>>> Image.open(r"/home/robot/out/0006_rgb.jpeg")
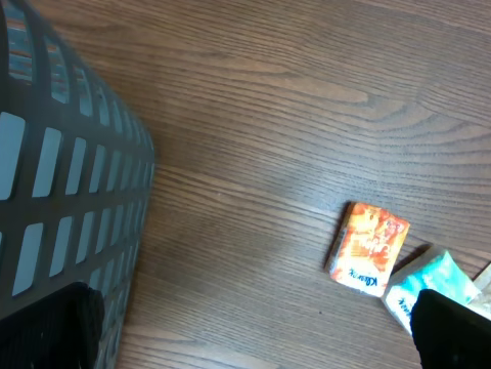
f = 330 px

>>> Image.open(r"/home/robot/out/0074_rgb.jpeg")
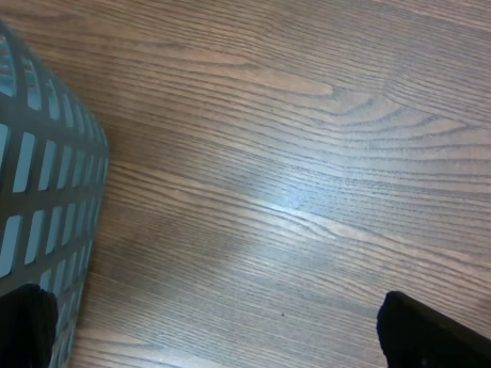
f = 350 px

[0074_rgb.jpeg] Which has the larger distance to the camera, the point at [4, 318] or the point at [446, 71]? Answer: Probably the point at [446, 71].
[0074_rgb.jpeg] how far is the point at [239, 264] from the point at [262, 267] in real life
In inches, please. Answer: Estimated: 0.9 inches.
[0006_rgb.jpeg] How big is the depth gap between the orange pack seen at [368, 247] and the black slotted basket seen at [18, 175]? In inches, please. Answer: Looks like 7.4 inches.
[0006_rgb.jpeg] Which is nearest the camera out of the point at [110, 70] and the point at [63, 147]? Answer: Closer: the point at [63, 147]
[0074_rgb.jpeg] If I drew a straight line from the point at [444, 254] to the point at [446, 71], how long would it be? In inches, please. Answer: Looks like 6.8 inches.
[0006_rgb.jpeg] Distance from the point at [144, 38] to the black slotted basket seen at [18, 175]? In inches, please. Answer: My estimate is 10.7 inches.
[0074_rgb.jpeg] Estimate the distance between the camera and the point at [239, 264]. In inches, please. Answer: I'd say 13.1 inches.
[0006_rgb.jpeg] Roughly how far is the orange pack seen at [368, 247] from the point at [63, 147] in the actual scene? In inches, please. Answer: About 10.2 inches.
